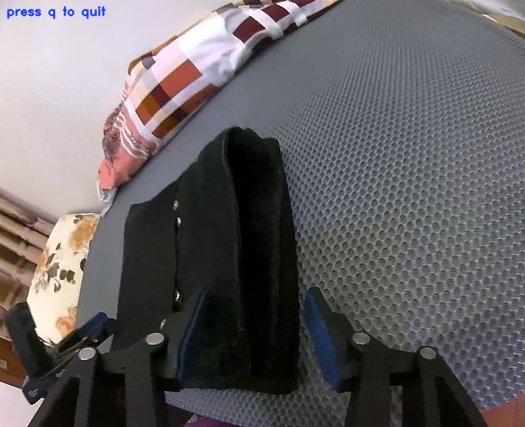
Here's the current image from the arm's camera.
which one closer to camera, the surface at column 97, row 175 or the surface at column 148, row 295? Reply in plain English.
I'd say the surface at column 148, row 295.
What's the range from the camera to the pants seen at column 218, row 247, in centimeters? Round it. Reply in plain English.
It's roughly 13 cm from the lens.
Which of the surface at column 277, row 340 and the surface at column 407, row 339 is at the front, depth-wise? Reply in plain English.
the surface at column 407, row 339
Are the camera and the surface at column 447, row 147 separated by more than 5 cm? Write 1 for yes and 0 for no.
1
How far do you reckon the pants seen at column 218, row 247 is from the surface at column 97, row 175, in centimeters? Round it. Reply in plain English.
85 cm or so.
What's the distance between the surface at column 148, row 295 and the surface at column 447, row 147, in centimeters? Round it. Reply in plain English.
Straight line: 27 cm.
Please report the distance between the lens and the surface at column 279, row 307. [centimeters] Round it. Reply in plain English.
About 12 cm.
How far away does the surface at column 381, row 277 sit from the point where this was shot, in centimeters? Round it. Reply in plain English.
Its depth is about 11 cm.
